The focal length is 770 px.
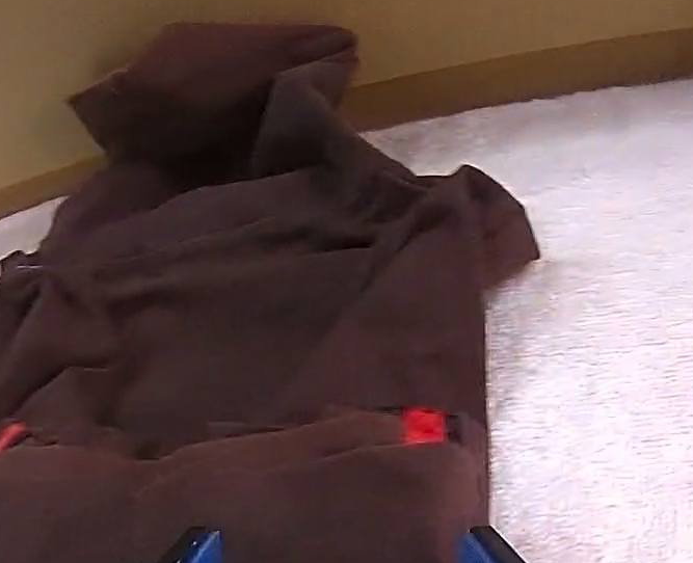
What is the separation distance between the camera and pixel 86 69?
38.9 cm

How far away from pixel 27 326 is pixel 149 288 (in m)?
0.057

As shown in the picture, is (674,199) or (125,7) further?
(125,7)

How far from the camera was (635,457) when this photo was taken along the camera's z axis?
208 millimetres

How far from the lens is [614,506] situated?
0.199 meters

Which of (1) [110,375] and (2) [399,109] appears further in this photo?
(2) [399,109]

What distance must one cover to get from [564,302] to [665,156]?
8.7cm

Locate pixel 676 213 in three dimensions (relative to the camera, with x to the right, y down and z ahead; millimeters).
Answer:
(122, -27, 269)

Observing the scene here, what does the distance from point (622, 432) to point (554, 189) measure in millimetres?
120

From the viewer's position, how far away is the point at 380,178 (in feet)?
0.965

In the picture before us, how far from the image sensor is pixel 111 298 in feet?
1.031

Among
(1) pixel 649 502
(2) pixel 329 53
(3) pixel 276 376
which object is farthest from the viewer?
(2) pixel 329 53

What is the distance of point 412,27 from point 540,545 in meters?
0.246

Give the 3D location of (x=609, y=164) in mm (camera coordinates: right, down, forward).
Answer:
(106, -49, 302)

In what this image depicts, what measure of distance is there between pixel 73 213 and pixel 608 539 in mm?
281

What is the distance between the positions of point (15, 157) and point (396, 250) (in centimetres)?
28.3

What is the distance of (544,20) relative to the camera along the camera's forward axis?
0.337 meters

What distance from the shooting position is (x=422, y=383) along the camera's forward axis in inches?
9.22

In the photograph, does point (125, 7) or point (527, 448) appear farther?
point (125, 7)

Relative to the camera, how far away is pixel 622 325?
9.56 inches

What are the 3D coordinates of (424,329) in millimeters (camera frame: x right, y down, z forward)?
(25, 15, 246)

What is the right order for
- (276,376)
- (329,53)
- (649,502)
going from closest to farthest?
(649,502) < (276,376) < (329,53)

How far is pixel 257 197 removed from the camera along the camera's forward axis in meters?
0.322
